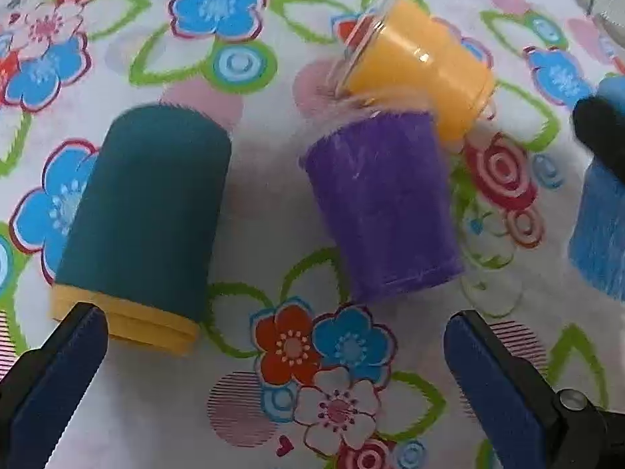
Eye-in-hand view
Q1. Suppose the picture is drawn on a screen starting at its bottom row. Which shows up first, the orange cup at (396,48) or the purple cup at (377,171)?
A1. the purple cup

Q2. With y growing downward, would a filter keeping objects whose y is smaller than the y of the orange cup at (396,48) keep the purple cup at (377,171)?
A2. no

